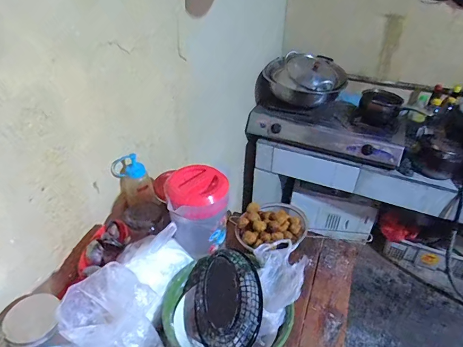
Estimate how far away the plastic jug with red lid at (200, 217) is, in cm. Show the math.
Endpoints: (196, 164), (196, 259)
Actual span ≈ 20.7 cm
Span in the image = 259 - 164 = 95 px
Focal length ≈ 330 px
Distance = focal length * actual span / span in the image = 330 * 20.7 / 95 = 71.9 cm
